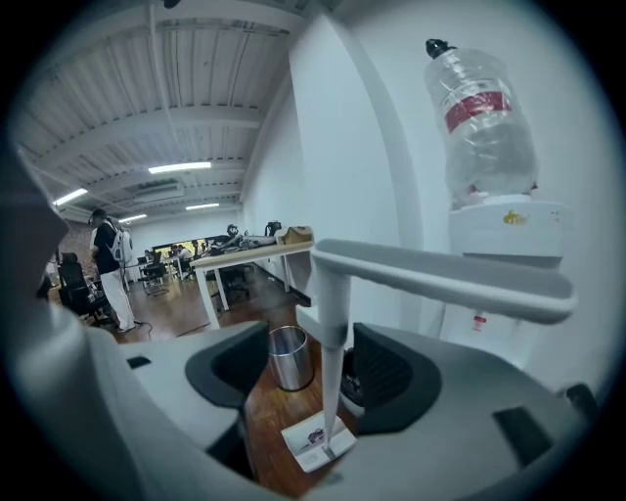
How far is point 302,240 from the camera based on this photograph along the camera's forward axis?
130.2cm

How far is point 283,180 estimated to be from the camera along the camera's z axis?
173.1 centimetres

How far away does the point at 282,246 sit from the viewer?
4.237 feet

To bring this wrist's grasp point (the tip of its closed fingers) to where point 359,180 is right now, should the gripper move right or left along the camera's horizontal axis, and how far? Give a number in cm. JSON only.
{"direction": "right", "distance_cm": 19.2}

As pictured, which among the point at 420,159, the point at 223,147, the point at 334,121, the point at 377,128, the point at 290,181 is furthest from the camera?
the point at 223,147

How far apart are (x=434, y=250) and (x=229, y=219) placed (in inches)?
204.51

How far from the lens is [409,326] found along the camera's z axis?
20.46 inches

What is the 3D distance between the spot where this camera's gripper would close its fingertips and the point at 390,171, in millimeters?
511

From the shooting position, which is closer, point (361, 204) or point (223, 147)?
point (361, 204)

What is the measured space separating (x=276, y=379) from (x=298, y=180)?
63.52 inches

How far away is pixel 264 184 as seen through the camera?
7.931 feet

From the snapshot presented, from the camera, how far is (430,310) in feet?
1.794

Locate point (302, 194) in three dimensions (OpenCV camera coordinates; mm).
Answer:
(-93, -534, 1386)

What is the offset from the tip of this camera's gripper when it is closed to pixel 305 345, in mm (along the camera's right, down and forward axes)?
(-26, 439, 559)

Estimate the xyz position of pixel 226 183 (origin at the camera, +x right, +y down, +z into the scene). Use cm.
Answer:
(-278.5, -212.5, 416.1)

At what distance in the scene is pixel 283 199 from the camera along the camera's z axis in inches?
71.59

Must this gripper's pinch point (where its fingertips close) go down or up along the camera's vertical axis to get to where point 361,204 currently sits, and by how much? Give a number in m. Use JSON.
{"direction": "up", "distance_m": 0.229}

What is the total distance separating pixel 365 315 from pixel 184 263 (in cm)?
526.9

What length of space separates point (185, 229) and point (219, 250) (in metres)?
4.055

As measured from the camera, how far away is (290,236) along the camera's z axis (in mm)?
1270

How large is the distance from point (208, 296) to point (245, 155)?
3.663 m

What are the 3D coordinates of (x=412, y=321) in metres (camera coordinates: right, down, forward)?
(0.439, 0.319, 0.535)

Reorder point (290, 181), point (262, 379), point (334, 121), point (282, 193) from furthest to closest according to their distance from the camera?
point (282, 193) → point (290, 181) → point (262, 379) → point (334, 121)

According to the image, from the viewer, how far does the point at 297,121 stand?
124.0 cm

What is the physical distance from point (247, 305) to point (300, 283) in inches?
30.47

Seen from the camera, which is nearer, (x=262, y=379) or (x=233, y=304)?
(x=262, y=379)

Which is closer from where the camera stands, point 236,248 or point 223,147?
point 236,248
